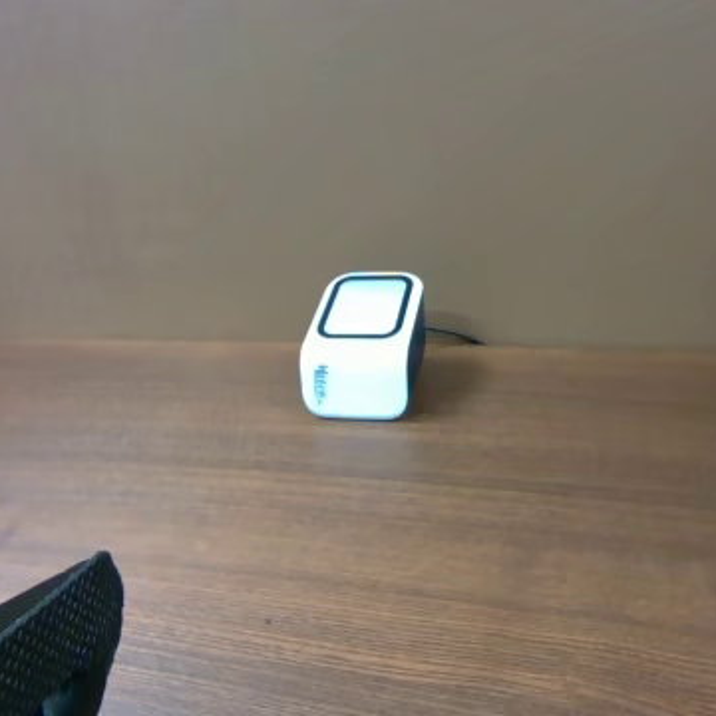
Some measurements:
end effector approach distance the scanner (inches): 16
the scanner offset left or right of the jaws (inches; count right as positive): -2
